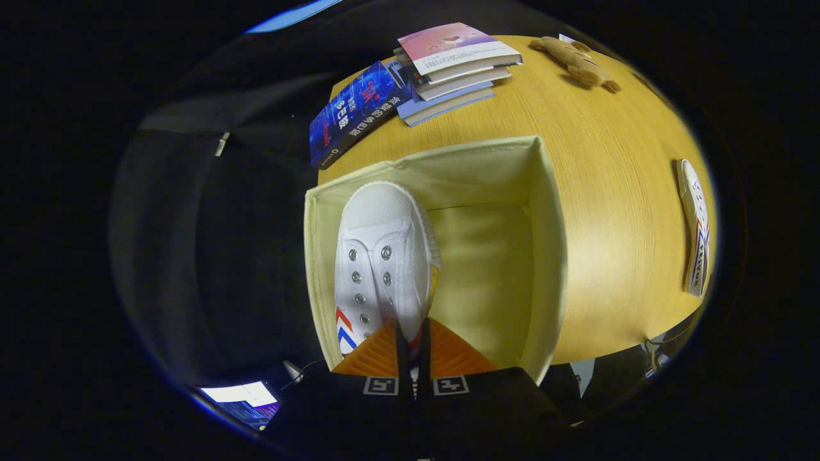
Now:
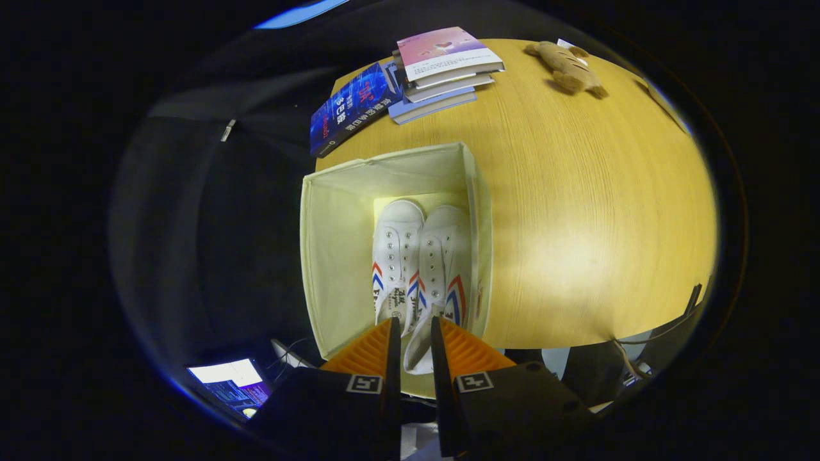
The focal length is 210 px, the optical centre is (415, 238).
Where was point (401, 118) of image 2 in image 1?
[413, 119]
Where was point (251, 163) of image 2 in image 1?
[248, 179]
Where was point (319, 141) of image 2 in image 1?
[321, 150]
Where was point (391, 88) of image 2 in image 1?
[399, 86]
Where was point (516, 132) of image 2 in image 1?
[544, 129]
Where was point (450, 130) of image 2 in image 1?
[471, 129]
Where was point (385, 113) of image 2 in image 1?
[394, 113]
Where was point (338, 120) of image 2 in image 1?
[340, 125]
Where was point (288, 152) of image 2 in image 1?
[286, 165]
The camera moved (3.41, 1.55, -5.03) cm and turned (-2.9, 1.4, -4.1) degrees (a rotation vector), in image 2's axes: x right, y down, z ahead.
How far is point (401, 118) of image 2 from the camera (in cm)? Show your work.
Same point in image 1: (413, 119)
Lens distortion: too large to triangulate
Estimated depth ≈ 34.2 cm
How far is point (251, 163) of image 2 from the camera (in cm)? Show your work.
Same point in image 1: (248, 179)
Lens distortion: too large to triangulate
Estimated depth ≈ 60.5 cm
